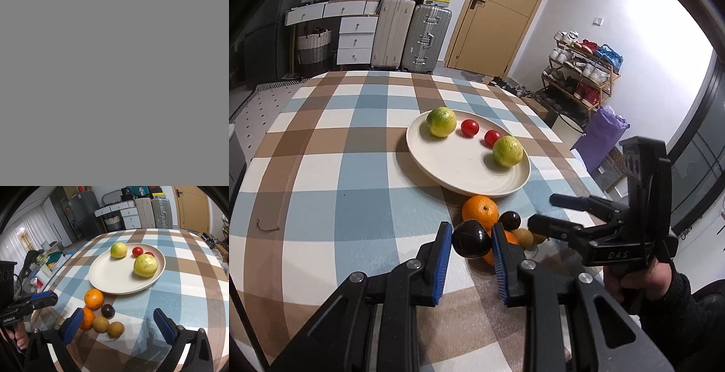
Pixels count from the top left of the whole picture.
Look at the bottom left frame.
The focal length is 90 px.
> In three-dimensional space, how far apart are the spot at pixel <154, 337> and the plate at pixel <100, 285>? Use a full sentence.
Taking depth into account, the spot at pixel <154, 337> and the plate at pixel <100, 285> are 159 mm apart.
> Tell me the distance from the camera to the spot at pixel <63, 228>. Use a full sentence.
From the lens, the spot at pixel <63, 228> is about 2135 mm away.
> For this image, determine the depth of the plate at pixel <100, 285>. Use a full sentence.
In camera coordinates, the plate at pixel <100, 285> has a depth of 203 mm.
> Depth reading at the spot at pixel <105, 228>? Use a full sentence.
The depth of the spot at pixel <105, 228> is 1863 mm.
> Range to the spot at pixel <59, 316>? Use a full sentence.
Measured from the camera, the spot at pixel <59, 316> is 188 mm away.
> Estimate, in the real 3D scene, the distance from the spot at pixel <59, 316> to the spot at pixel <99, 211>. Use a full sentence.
A string stretched from the spot at pixel <59, 316> to the spot at pixel <99, 211> would measure 2104 mm.
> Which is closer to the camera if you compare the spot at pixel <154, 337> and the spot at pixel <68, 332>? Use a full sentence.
The spot at pixel <154, 337> and the spot at pixel <68, 332> differ in depth, and the closer of them is the spot at pixel <68, 332>.
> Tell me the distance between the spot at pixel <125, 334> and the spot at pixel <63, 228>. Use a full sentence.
The actual distance between the spot at pixel <125, 334> and the spot at pixel <63, 228> is close to 3454 mm.
